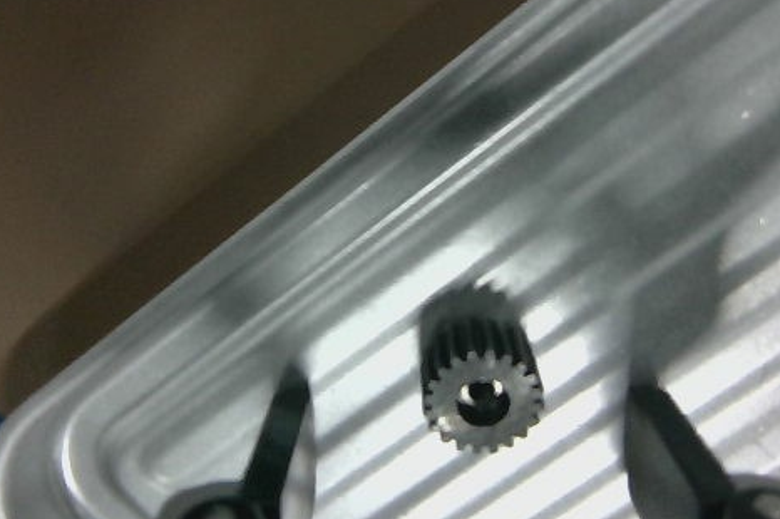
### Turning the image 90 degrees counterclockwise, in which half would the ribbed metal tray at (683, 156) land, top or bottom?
top

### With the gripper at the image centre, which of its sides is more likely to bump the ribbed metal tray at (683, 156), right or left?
right

